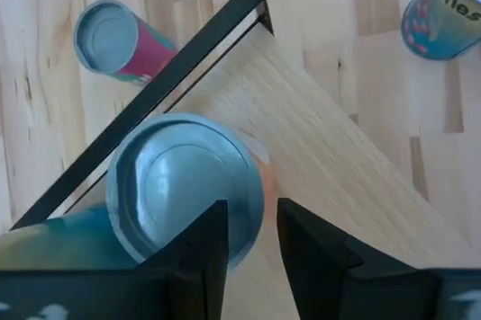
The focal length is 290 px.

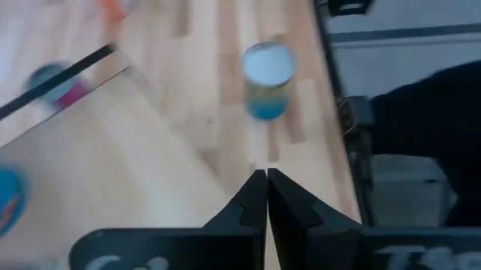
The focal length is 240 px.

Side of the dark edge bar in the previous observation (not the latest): left.
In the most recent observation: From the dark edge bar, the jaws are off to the left as seen in the photo.
